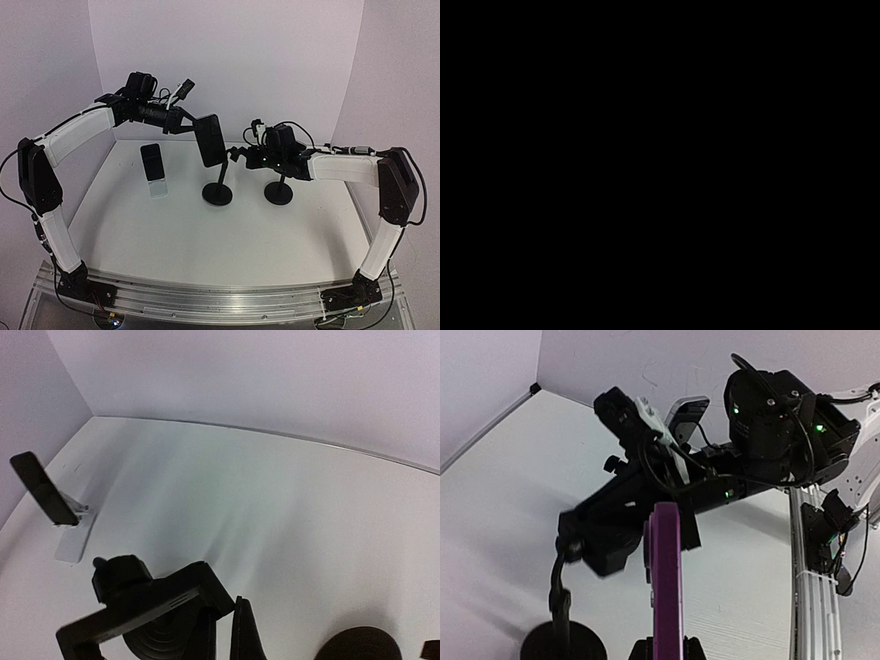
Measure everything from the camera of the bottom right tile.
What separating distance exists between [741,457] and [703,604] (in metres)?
0.31

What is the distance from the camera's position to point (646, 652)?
0.269 ft

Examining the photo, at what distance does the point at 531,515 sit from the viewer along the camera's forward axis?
493mm

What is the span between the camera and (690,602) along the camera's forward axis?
1.560 ft

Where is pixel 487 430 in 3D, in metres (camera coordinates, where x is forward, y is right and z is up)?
(0.614, -0.389, 0.146)

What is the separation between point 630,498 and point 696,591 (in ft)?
0.95

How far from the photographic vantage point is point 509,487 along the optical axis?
1.694 feet

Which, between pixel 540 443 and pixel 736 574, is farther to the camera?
pixel 540 443

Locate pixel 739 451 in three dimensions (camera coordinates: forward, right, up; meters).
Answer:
(0.258, 0.069, 0.037)

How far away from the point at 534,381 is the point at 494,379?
0.19 metres

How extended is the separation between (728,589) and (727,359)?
47.6cm

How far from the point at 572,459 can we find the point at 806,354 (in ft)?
1.78

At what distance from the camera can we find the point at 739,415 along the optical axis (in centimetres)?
22.9

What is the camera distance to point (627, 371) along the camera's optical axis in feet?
2.28

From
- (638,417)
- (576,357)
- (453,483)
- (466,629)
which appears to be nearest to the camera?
(638,417)

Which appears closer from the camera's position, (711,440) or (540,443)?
(540,443)

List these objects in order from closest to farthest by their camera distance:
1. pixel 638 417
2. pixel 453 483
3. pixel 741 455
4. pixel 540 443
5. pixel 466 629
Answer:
pixel 638 417 < pixel 741 455 < pixel 466 629 < pixel 453 483 < pixel 540 443

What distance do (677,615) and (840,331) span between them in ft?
2.23

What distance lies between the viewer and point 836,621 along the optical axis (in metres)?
0.51

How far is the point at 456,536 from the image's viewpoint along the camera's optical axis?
418mm

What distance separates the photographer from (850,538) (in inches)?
27.66

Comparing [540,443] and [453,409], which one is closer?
[453,409]

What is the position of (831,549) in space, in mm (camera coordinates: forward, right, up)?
(623, 391, -124)
